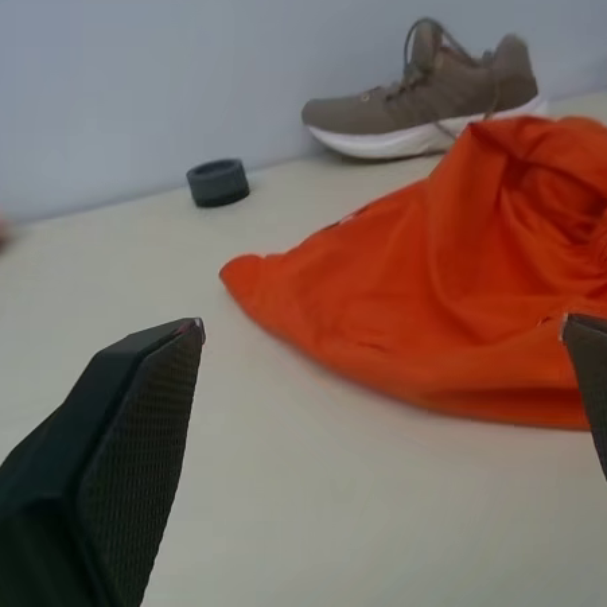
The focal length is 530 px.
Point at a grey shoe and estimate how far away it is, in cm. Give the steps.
Position in the image: (430, 88)
Edges: (308, 131), (526, 49)
Span in pixels = √((526 − 308)² + (131 − 49)²) = 233 px
Physical span ≈ 24.7 cm
Depth = focal length × physical span / span in pixels = 530 × 24.7 / 233 = 56.2 cm
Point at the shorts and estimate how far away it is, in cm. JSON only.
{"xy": [517, 284], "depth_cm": 30.3}
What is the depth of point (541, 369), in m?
0.22
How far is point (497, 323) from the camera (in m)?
0.27
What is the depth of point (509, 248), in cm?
31.7
